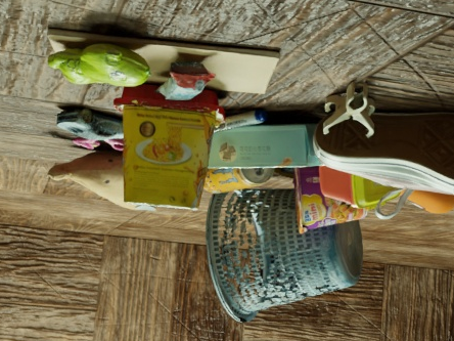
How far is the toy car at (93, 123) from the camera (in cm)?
118.2
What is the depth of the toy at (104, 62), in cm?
84.5
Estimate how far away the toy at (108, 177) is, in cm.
143.7
